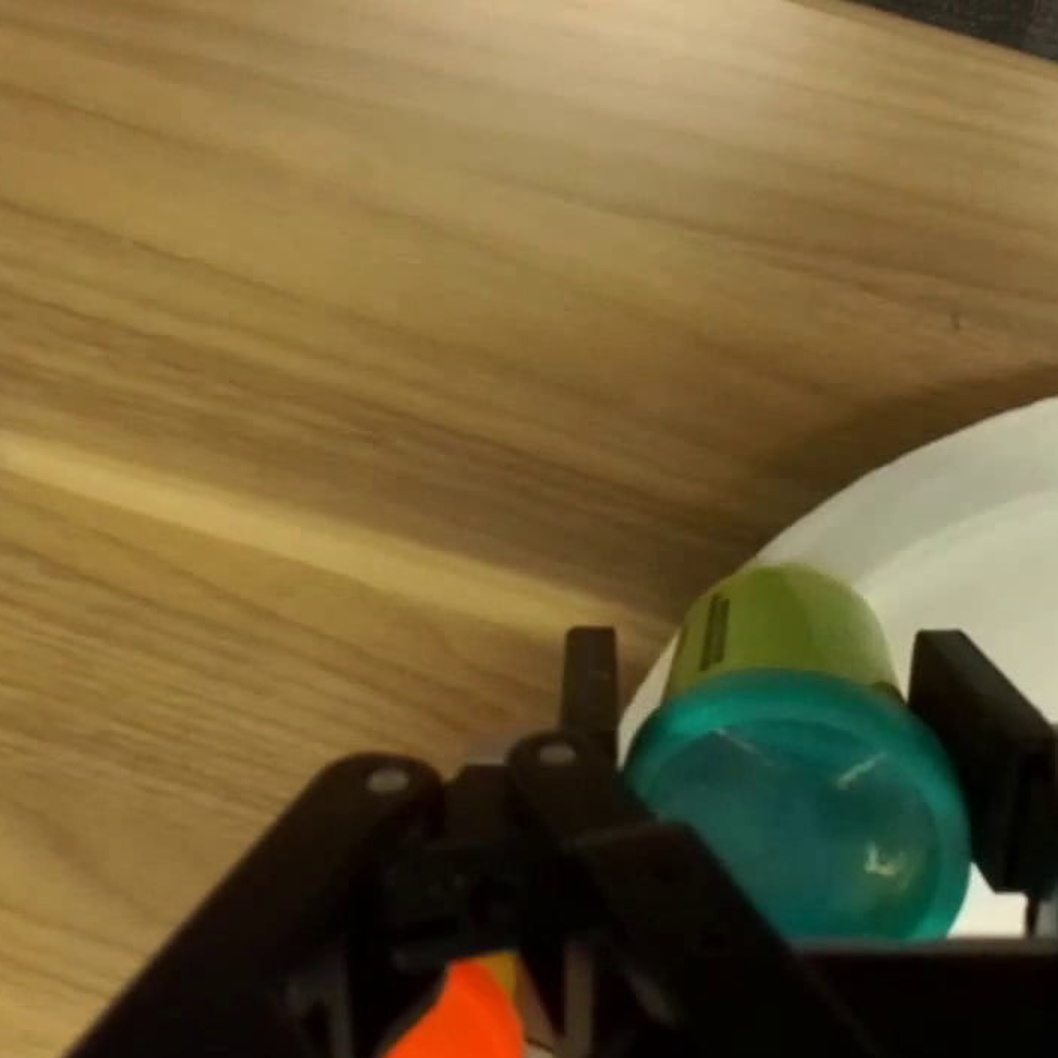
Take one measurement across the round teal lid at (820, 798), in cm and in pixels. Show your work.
Physical span ≈ 4.8 cm
Opposite edges: (701, 683), (951, 924)
Span in the image = √((951 − 701)² + (924 − 683)²) = 347 px
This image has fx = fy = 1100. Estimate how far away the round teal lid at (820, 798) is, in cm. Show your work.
Depth = focal length × physical span ÷ span in the image = 1100 × 4.8 ÷ 347 = 15.2 cm
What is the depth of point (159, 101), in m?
0.204
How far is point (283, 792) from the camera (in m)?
0.251
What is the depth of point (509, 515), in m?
0.222
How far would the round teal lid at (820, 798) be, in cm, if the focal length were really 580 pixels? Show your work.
Depth = focal length × physical span ÷ span in the image = 580 × 4.8 ÷ 347 = 8.0 cm
